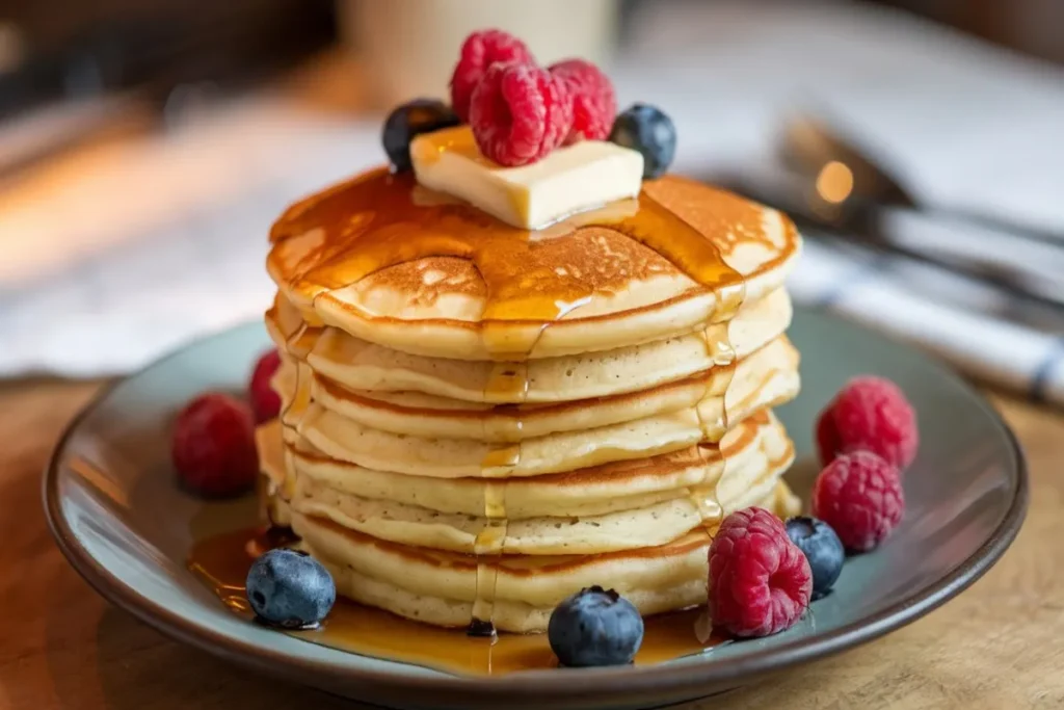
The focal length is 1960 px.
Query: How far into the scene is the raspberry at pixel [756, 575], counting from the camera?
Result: 355 mm or so.
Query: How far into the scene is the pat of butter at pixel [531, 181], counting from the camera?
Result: 384 mm or so.
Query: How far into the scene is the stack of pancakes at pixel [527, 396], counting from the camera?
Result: 363 mm or so.
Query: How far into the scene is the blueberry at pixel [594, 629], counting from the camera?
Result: 346 mm or so.
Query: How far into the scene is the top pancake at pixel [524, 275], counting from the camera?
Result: 369 mm or so.
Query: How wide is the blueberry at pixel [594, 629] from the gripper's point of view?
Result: 17 mm, roughly.
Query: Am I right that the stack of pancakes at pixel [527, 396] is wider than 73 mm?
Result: yes
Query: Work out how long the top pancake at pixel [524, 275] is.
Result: 101 mm, roughly.
